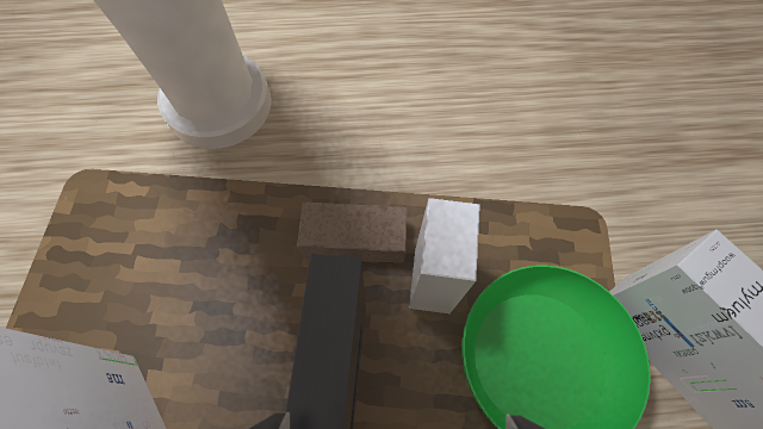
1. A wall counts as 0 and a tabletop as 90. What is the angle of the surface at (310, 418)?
90 degrees
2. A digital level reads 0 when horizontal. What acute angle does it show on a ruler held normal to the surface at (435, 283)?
0 degrees
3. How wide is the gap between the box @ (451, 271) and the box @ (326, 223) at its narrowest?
0.008 metres
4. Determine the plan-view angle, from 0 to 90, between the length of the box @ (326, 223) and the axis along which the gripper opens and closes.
2 degrees
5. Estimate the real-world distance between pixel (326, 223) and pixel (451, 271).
0.112 metres
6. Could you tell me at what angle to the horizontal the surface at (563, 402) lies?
0 degrees
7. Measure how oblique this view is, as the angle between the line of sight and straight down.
24 degrees
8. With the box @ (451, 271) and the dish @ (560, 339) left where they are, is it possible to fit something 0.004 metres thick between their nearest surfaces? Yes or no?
yes
